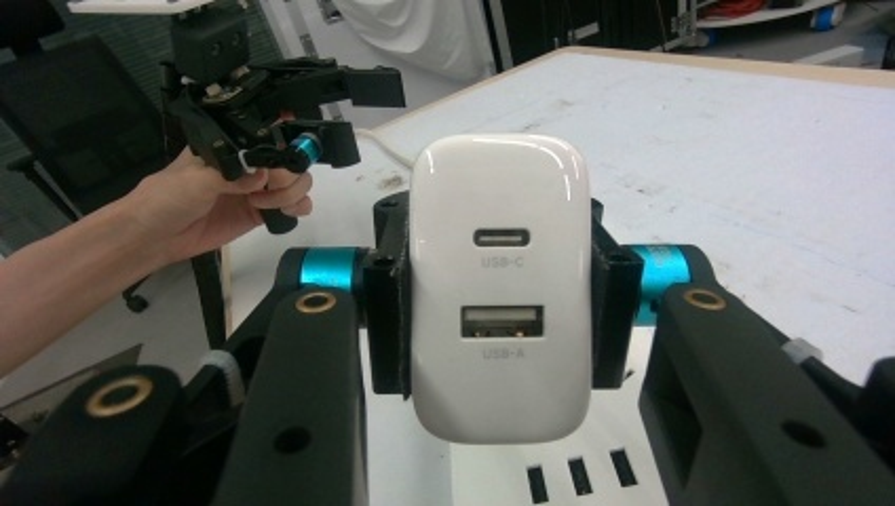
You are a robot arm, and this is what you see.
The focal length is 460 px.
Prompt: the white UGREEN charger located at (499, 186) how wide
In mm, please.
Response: The white UGREEN charger located at (499, 186) has a width of 34 millimetres.

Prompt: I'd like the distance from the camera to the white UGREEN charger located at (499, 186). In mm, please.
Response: The distance between the camera and the white UGREEN charger located at (499, 186) comes out to 89 millimetres.

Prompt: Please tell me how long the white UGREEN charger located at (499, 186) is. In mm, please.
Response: Along its longest axis, the white UGREEN charger located at (499, 186) measures 59 millimetres.

